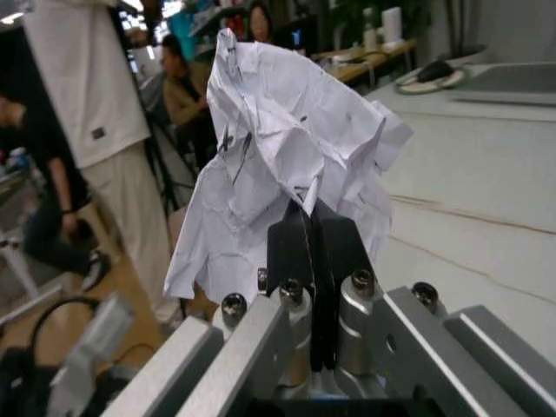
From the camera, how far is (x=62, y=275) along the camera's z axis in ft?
7.84

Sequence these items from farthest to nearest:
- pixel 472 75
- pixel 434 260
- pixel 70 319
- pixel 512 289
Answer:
pixel 70 319
pixel 472 75
pixel 434 260
pixel 512 289

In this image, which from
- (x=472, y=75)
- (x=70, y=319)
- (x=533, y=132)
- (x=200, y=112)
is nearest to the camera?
(x=533, y=132)

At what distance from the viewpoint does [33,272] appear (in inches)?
90.04

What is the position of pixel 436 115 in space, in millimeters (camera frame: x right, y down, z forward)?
(401, -175, 697)

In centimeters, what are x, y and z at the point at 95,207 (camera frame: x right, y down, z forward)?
(-149.7, -1.0, 232.1)

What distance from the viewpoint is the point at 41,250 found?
2085 mm

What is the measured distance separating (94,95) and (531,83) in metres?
1.44

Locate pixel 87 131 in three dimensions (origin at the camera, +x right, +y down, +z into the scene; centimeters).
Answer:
(-80.1, -24.6, 118.4)

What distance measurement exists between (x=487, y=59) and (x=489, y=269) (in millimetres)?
2394

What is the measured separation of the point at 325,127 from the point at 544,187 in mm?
433

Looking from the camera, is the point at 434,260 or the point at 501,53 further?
the point at 501,53

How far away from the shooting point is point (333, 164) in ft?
0.47

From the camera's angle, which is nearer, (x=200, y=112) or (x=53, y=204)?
(x=53, y=204)

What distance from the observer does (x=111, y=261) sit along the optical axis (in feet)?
7.91

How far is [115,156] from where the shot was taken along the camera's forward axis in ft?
4.07

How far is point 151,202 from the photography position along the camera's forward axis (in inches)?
54.00

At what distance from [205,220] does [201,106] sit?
8.687ft

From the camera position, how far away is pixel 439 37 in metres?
2.60

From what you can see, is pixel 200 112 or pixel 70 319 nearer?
pixel 70 319

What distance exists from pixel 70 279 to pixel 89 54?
180.5 cm

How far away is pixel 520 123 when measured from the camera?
542 millimetres

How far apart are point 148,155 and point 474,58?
7.494 feet
